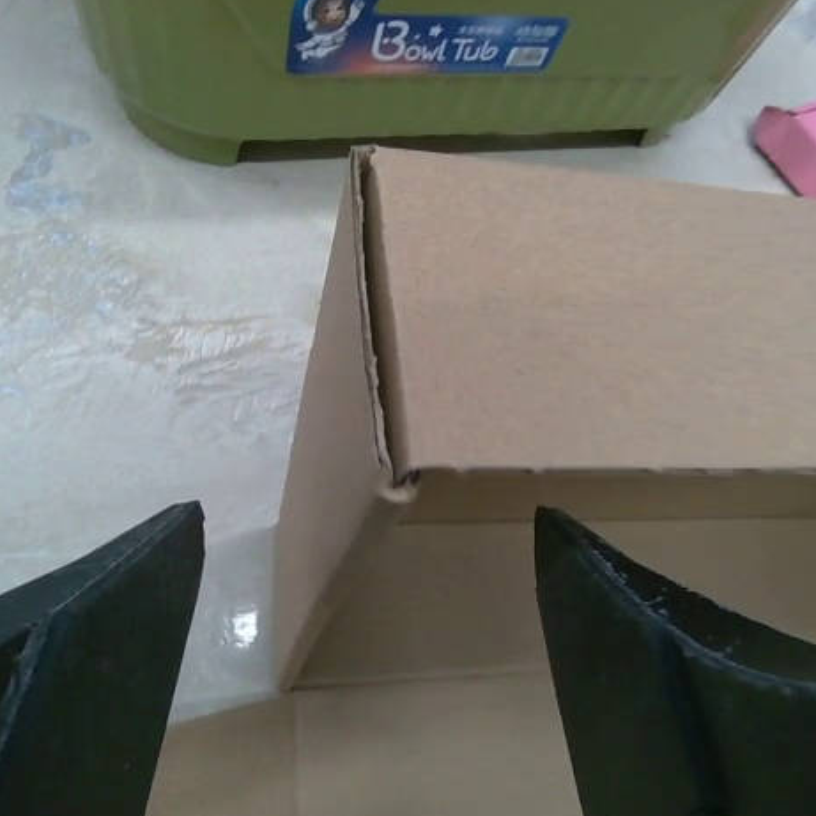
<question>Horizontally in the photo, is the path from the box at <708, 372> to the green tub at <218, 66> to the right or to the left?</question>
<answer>left</answer>
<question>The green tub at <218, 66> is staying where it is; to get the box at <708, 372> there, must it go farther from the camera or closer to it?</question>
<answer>farther</answer>
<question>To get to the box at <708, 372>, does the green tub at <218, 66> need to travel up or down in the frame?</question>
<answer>down</answer>
